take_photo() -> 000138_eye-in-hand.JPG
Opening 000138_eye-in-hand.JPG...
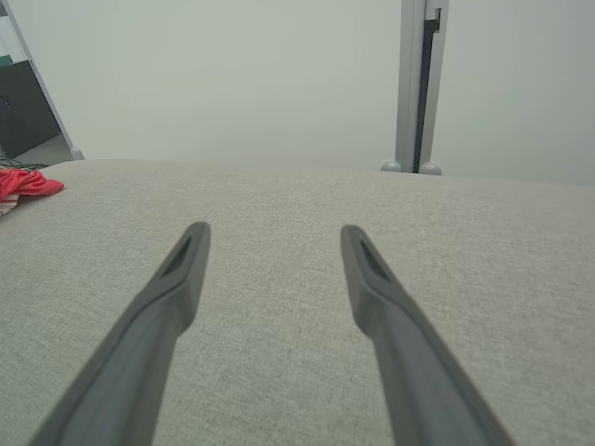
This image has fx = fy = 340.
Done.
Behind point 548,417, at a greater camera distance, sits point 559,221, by 117 millimetres.
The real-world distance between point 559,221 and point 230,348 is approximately 268 millimetres.
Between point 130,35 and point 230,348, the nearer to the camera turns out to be point 230,348.
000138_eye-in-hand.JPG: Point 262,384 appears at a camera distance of 177 millimetres.
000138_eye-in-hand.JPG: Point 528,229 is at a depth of 262 millimetres.
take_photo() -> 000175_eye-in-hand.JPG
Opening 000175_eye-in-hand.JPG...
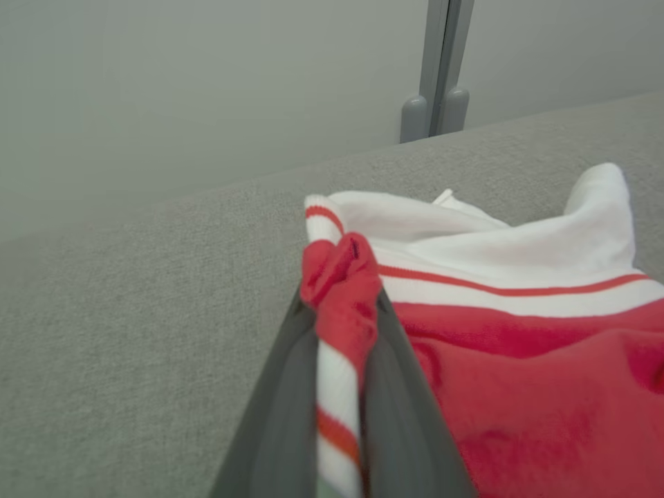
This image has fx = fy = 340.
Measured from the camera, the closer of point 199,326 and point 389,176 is point 199,326.
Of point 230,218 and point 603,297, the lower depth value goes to point 603,297.
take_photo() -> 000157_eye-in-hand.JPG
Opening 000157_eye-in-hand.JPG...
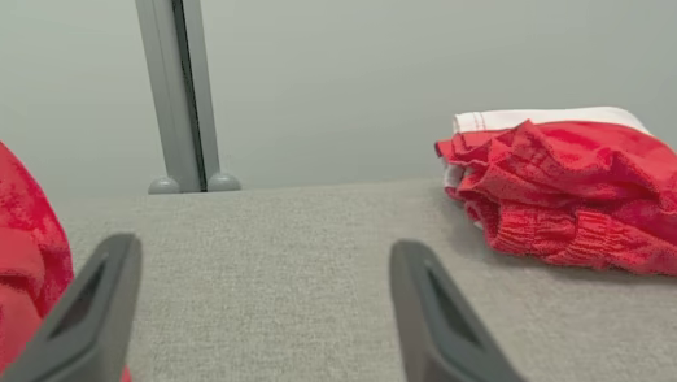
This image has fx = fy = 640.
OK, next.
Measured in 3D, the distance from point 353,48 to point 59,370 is 616 millimetres.
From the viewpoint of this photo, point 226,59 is 662 millimetres away.
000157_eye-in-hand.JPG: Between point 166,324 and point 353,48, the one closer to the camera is point 166,324.
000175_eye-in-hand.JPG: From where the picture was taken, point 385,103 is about 466 millimetres away.
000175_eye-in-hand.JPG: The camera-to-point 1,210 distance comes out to 510 millimetres.
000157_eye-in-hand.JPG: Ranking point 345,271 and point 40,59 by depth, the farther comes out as point 40,59.
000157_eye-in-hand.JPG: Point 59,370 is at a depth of 73 millimetres.
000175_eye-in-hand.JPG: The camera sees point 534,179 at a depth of 200 millimetres.
